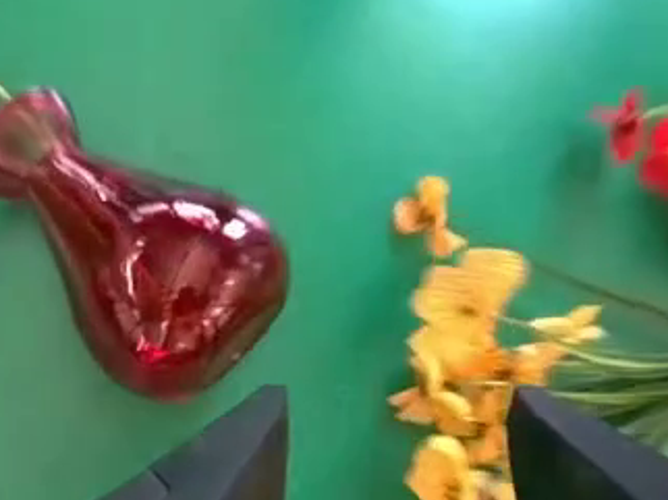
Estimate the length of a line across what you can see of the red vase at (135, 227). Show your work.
True size ≈ 11.5 cm
Edge pixels: (37, 92), (233, 362)
Apparent size = √((233 - 37)² + (362 - 92)²) = 334 px
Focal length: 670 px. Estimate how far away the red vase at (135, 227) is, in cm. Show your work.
Depth = focal length × true size / apparent size = 670 × 11.5 / 334 = 23.1 cm
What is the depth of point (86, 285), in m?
0.215
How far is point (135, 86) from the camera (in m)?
0.266
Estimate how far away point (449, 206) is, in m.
0.295
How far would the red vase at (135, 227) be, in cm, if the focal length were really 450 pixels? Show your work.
Depth = focal length × true size / apparent size = 450 × 11.5 / 334 = 15.5 cm
